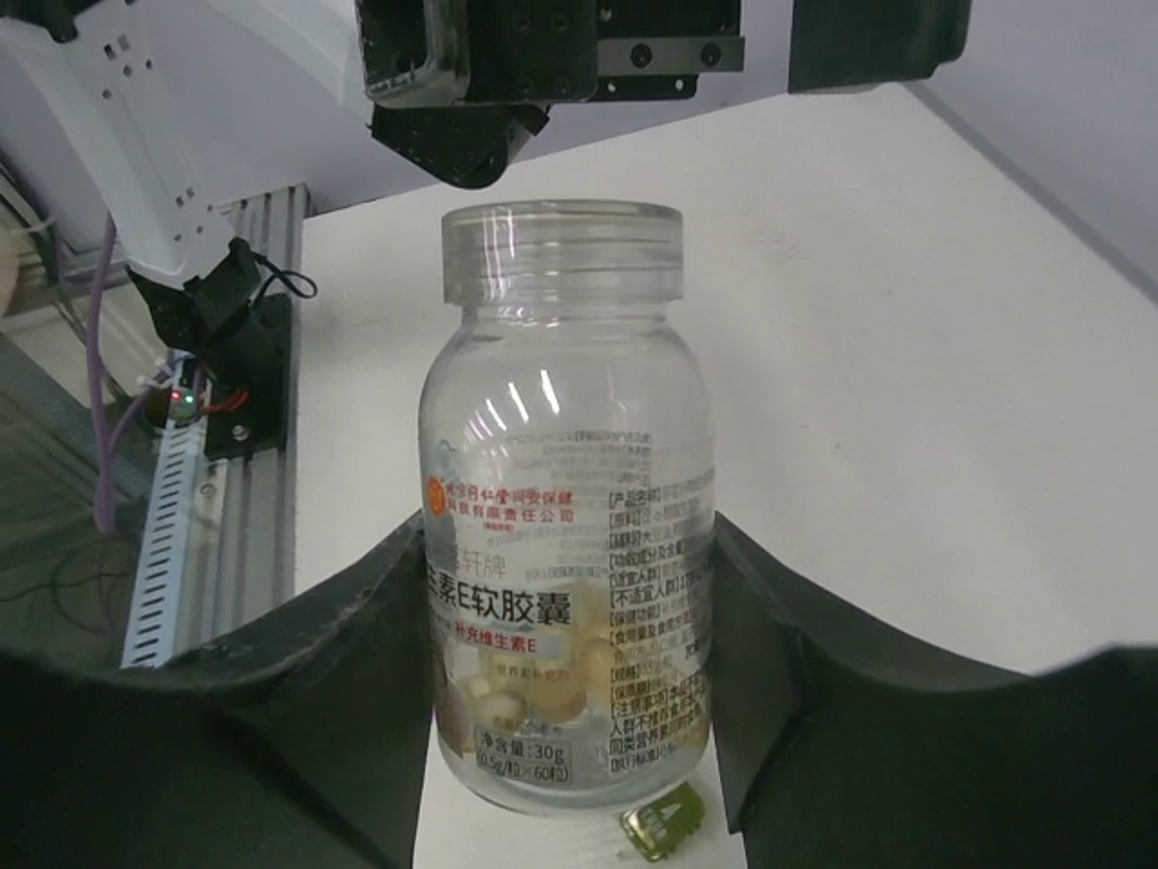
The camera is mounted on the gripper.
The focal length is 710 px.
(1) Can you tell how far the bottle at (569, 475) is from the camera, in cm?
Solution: 10.3 cm
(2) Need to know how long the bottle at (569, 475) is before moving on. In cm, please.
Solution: 9.3 cm
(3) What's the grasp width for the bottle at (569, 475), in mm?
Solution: 47 mm
